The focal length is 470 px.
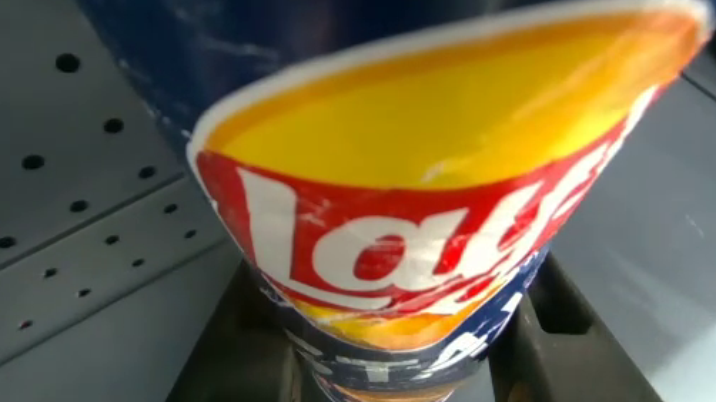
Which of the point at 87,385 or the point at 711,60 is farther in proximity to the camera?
the point at 711,60

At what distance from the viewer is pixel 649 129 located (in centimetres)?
26.9

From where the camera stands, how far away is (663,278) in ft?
0.729

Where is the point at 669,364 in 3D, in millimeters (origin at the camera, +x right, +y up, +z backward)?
(135, -71, -201)

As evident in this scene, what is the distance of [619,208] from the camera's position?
0.241 metres

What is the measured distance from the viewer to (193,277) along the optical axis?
0.748 ft

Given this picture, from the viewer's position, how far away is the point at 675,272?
22.4cm

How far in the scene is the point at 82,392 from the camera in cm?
20.1

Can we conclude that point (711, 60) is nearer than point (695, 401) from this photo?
No

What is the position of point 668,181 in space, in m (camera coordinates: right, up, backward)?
(0.166, 0.010, -0.251)

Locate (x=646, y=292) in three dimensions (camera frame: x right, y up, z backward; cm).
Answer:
(13.5, -4.3, -21.8)

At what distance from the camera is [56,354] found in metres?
0.207

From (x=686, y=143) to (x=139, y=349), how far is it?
0.307m

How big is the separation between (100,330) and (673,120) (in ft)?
1.071

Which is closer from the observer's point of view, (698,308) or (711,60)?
(698,308)

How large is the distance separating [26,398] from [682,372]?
0.283 metres

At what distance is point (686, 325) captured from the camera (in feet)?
0.689

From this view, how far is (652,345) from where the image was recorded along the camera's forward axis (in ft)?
0.673

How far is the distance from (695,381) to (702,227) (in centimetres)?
8.1

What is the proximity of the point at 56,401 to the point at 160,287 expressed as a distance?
64 mm

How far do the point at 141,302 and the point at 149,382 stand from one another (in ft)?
0.124
